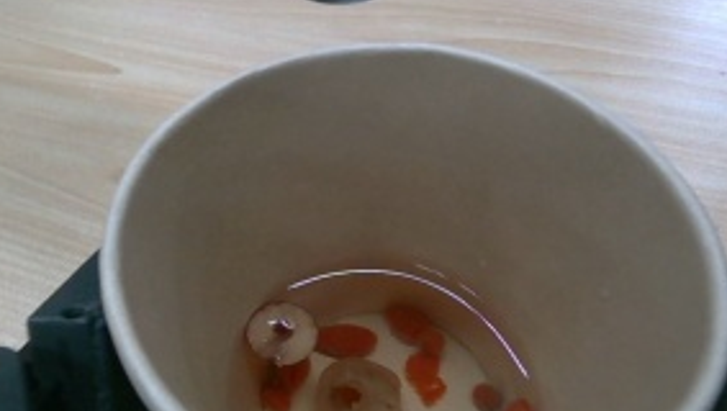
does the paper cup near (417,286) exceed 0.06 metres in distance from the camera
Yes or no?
yes
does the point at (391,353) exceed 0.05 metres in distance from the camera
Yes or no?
yes
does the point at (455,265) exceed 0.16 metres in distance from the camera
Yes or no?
no
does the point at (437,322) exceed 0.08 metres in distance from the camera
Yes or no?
yes
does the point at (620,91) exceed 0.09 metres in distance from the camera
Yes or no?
yes
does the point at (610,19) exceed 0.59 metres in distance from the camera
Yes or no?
no
